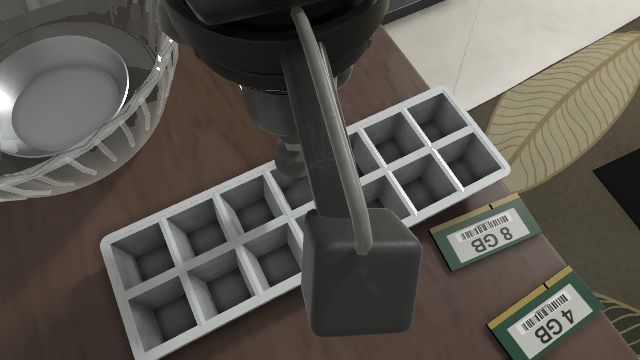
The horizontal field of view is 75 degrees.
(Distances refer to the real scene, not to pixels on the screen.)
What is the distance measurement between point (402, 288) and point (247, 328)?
182 mm

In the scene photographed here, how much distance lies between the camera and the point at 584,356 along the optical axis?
0.244 metres

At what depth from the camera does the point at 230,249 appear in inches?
9.60

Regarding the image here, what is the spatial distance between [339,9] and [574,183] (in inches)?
39.80

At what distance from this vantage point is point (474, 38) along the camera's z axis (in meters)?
1.127

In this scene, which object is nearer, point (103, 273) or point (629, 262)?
point (103, 273)

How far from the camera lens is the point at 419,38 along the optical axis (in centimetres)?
112.7

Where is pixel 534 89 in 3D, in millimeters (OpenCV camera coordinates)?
(542, -229, 1054)

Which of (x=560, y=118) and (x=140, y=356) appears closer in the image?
(x=140, y=356)

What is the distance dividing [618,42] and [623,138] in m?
0.307

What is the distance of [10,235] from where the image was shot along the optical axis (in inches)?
10.76

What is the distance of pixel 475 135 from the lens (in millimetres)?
277

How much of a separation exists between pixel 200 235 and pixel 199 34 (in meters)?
0.185

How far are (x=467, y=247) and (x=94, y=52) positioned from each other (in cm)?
30.5

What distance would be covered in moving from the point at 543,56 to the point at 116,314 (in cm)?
118.2

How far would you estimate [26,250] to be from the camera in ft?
0.883

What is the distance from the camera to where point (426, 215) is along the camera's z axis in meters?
0.252

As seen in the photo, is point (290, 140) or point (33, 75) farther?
point (33, 75)

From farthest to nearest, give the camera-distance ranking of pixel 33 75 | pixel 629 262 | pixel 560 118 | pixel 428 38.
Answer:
pixel 428 38 → pixel 560 118 → pixel 629 262 → pixel 33 75

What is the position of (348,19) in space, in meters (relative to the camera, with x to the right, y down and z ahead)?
(0.007, -0.041, 0.108)

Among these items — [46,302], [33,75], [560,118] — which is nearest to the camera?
[46,302]

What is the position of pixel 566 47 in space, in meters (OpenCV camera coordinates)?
(0.659, -0.354, 1.115)

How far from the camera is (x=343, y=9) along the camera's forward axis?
0.114m
